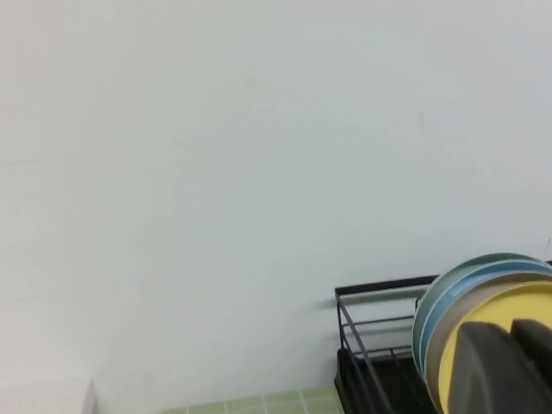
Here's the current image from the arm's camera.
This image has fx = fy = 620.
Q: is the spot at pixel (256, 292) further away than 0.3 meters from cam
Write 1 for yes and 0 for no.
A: 1
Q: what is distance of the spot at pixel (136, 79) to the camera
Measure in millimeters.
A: 668
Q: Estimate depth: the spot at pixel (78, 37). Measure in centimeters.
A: 64.5
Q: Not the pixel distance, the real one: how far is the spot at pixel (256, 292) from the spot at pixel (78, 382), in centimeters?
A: 25.4
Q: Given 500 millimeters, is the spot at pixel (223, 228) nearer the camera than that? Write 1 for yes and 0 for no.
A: 0
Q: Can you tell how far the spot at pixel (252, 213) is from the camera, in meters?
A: 0.738
